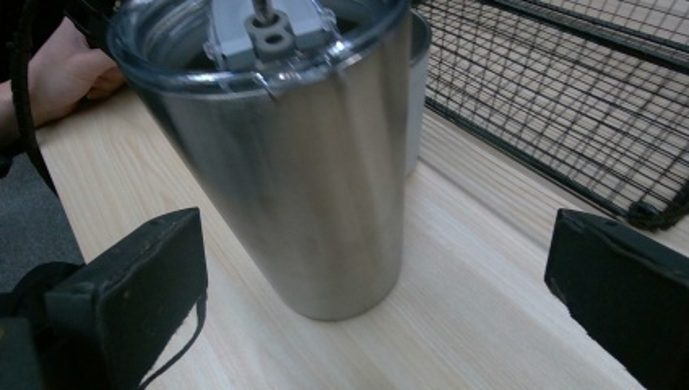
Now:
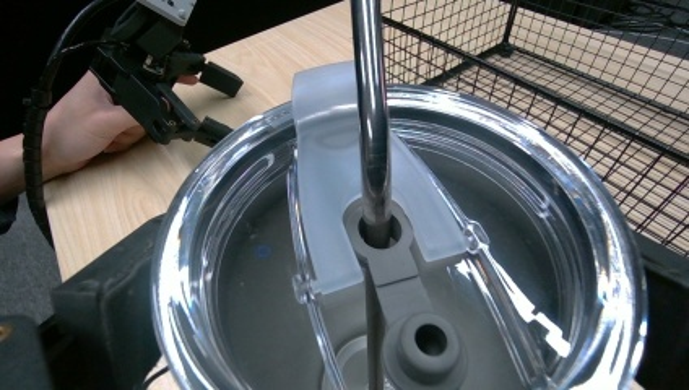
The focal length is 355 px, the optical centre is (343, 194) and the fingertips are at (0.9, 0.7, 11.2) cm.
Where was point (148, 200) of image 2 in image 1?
[132, 135]
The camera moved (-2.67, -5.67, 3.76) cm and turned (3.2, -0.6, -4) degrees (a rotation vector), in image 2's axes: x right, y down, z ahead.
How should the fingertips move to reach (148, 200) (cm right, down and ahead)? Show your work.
Match in image 1: (132, 135)
Lens distortion: small
Corrected for the turn = (132, 135) rotated by (-3.2, 0.6, 4) degrees = (143, 141)
Parallax in y = 141 - 200 = -59 px
Pixels from centre = 141 - 194 = -53 px
Depth = (focal length * move down - pixels from centre * move ahead) / parallax = (355 * (-5.67) - (-53) * 3.76) / (-59) = (-2012.85 - (-199.28)) / (-59) = -1813.57 / (-59) = 30.7 cm
Right of the camera = (x - centre x) * depth / focal length = (148 - 343) * 30.7 / 355 = -16.9 cm
Down from the camera = (y - centre y) * depth / focal length = (200 - 194) * 30.7 / 355 = 0.5 cm
Offset = (right, down, depth) - fingertips = (-16.9, 0.5, 30.7) - (0.9, 0.7, 11.2) = (-17.8, -0.2, 19.5) cm
Between the fingers? no
